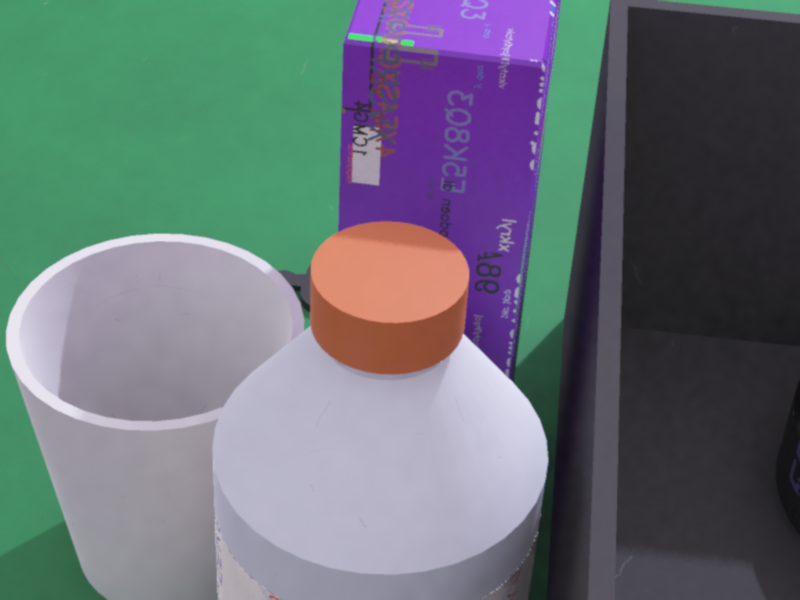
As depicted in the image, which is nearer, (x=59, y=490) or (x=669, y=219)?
(x=59, y=490)

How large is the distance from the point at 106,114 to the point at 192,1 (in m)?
0.087

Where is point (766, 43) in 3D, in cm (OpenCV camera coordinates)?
(10.2, -7.1, 46.1)

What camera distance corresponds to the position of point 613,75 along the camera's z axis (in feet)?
1.416

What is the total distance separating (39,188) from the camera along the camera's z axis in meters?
0.581

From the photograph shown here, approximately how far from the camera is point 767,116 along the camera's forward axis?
477 mm

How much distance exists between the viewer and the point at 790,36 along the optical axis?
0.459 meters

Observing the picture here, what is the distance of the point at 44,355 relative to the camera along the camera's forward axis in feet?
1.390

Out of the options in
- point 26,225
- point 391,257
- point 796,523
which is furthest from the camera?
point 26,225

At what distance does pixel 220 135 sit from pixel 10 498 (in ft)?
0.614

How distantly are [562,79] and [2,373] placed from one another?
25.7 cm

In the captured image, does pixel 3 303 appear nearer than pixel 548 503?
No

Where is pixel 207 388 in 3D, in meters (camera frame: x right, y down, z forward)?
(-0.053, 0.024, 0.457)

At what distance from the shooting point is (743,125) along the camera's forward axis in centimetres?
48.0

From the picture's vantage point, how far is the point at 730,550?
464mm

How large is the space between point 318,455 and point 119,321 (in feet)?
0.460

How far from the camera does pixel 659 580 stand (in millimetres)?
455
